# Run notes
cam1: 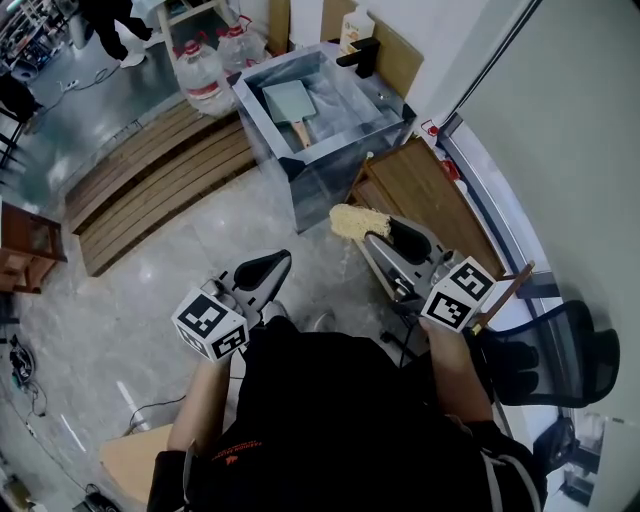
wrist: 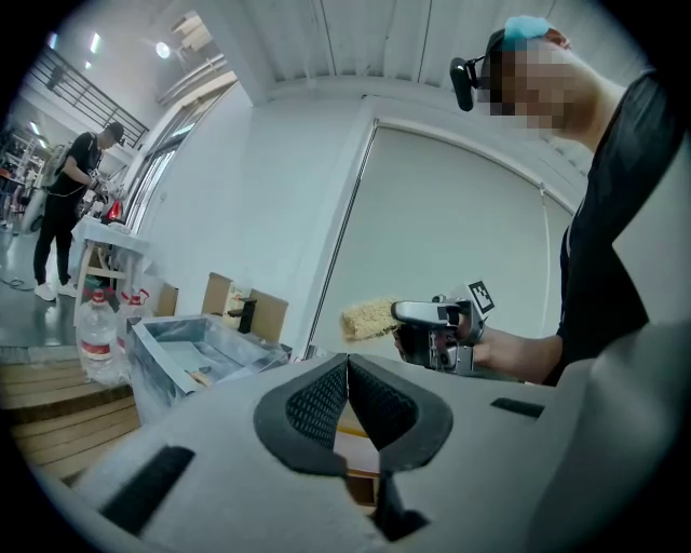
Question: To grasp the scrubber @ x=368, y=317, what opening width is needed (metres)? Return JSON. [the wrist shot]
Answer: {"value_m": 0.048}

